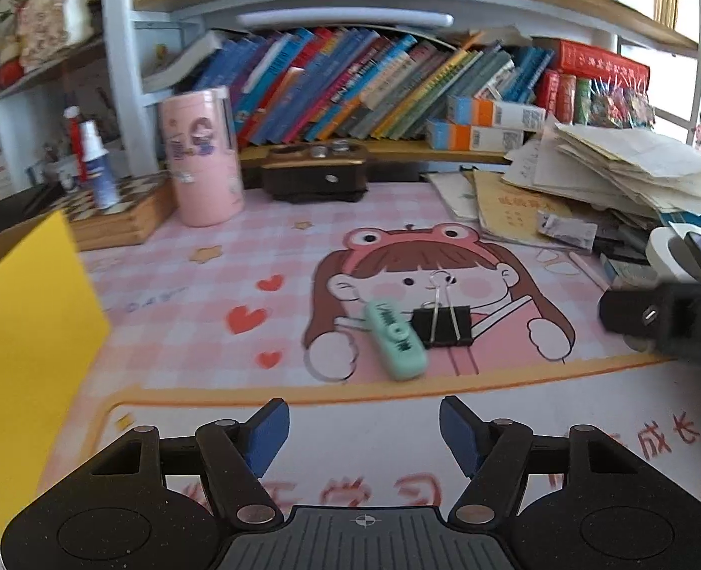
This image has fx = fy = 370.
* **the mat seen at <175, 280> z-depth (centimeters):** 33.1
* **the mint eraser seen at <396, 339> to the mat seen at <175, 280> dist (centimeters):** 22.4
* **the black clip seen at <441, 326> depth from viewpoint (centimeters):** 24.7
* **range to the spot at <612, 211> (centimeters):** 38.9
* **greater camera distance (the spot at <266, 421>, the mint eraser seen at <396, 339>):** mint eraser seen at <396, 339>
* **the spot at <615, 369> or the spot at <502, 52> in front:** spot at <615, 369>
